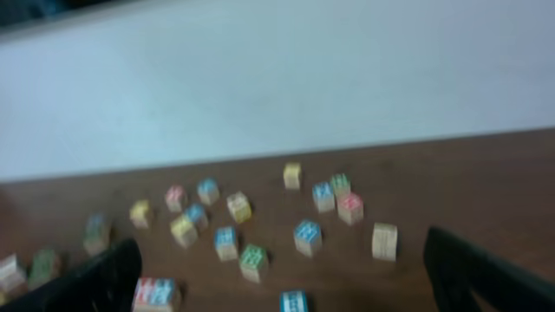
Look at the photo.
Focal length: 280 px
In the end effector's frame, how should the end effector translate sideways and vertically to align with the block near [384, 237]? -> 5.7 in right, 7.4 in down
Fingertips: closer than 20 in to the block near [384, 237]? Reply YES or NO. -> YES
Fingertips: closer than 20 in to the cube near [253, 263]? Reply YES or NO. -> YES
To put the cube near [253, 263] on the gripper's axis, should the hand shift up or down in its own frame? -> down
